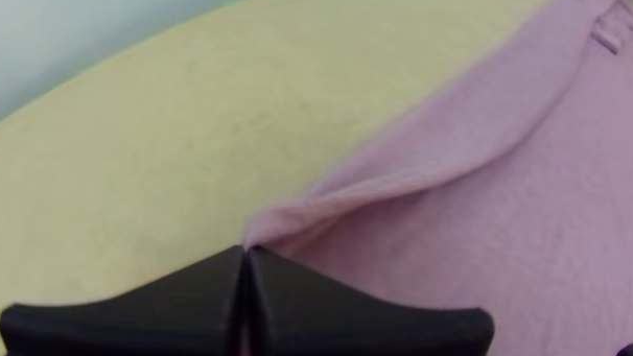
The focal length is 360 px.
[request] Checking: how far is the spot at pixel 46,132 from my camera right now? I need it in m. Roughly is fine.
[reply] 0.22
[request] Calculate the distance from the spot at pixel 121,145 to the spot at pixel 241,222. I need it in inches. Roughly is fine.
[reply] 4
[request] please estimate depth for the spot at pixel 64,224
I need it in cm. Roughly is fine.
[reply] 18
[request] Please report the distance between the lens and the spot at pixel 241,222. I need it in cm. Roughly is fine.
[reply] 18
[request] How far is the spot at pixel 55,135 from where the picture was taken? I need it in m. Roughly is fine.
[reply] 0.22
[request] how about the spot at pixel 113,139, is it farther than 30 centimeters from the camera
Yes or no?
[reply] No.
